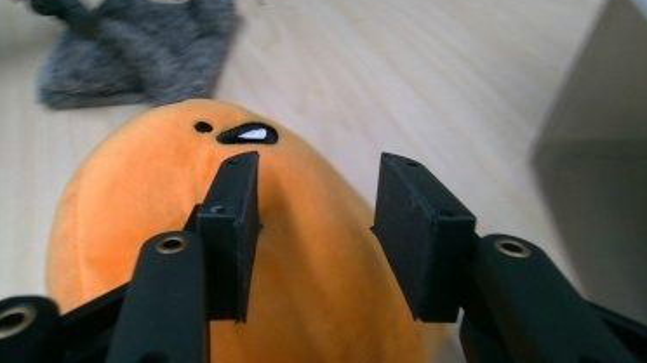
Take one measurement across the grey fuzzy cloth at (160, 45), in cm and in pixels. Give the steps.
Physical size ≈ 13.2 cm
Opposite edges: (52, 51), (227, 42)
Apparent size = √((227 − 52)² + (51 − 42)²) = 175 px
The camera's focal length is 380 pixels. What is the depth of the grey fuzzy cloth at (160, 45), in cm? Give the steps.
Depth = focal length × physical size ÷ apparent size = 380 × 13.2 ÷ 175 = 28.7 cm
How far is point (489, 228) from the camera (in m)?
0.206
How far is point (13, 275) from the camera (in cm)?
21.6
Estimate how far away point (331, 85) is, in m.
0.287
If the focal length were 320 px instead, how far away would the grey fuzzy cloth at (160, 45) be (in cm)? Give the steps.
Depth = focal length × physical size ÷ apparent size = 320 × 13.2 ÷ 175 = 24.1 cm
